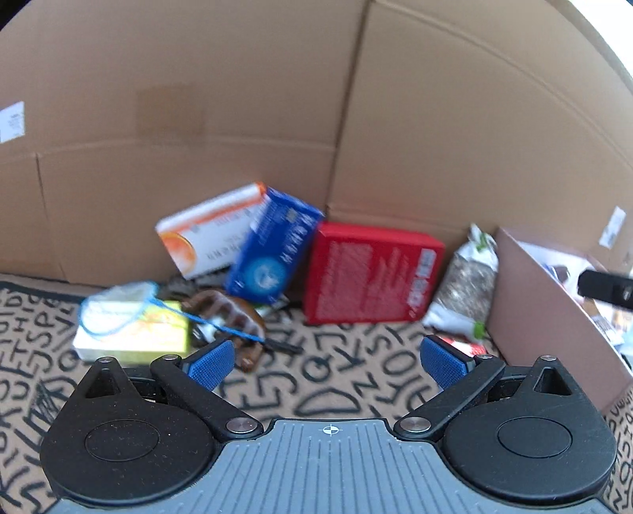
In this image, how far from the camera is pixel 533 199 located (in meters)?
0.320

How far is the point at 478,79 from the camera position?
0.226 meters

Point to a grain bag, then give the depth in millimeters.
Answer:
[463, 289], 311 millimeters

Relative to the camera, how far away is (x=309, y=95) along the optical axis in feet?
0.746

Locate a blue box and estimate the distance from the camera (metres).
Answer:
(273,257), 0.274 metres

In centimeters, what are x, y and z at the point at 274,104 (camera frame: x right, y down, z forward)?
(-4.6, -14.3, 22.6)

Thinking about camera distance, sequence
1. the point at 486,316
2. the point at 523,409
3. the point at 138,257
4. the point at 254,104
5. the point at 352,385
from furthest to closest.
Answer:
1. the point at 486,316
2. the point at 138,257
3. the point at 352,385
4. the point at 254,104
5. the point at 523,409

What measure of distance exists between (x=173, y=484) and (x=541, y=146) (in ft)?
1.392

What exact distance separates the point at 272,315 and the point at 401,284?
0.457 feet

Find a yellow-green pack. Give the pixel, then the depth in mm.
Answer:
(135, 332), 227 mm

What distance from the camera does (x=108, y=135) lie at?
19.8 centimetres

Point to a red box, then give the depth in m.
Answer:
[372, 273], 0.289 m

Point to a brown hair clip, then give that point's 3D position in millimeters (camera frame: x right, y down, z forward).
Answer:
[230, 312], at (-93, 42, 269)

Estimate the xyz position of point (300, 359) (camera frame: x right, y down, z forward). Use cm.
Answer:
(-2.5, 8.4, 26.6)

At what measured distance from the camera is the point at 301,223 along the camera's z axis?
267mm

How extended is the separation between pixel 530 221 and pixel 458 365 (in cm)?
35.2

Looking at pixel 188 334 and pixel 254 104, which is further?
pixel 188 334

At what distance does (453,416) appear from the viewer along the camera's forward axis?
0.209 ft

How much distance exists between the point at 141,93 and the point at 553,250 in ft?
1.898

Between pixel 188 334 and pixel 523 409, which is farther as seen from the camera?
pixel 188 334

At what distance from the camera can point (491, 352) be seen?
318 mm

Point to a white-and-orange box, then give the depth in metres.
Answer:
(206, 233), 0.263 metres

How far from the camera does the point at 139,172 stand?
0.228m
